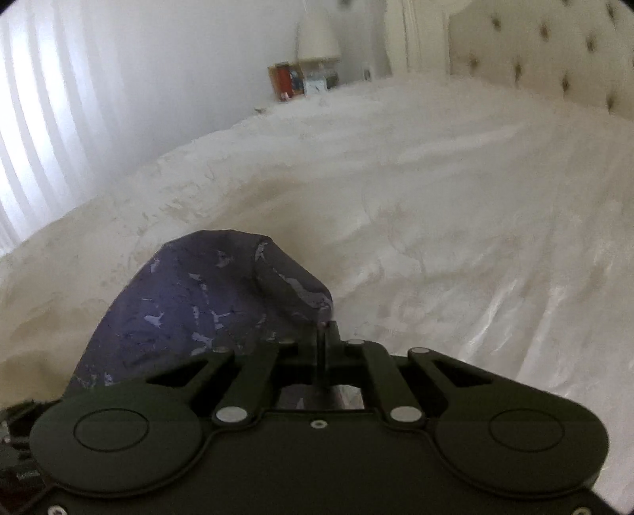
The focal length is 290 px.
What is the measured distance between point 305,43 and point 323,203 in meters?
1.16

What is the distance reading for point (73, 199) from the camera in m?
0.87

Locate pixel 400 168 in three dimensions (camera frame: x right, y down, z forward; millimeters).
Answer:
(97, -121, 348)

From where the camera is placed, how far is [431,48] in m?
0.76

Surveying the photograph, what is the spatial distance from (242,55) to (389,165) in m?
1.13

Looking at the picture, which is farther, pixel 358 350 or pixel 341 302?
pixel 341 302

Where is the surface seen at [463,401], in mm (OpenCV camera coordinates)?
(33, 32, 59)

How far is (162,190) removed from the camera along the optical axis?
16.23 inches

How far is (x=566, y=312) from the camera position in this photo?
0.564 feet

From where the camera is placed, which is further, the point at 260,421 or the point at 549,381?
the point at 549,381

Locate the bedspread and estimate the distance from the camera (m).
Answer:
[436,218], 0.272 m

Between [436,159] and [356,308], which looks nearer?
[356,308]

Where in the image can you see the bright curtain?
(35, 138)

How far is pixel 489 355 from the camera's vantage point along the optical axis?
6.55 inches

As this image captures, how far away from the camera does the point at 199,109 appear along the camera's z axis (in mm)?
1058

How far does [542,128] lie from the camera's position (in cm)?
39.1

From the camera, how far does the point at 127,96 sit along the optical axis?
0.83 meters

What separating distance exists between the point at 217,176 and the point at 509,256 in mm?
390

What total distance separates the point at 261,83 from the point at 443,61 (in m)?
0.81
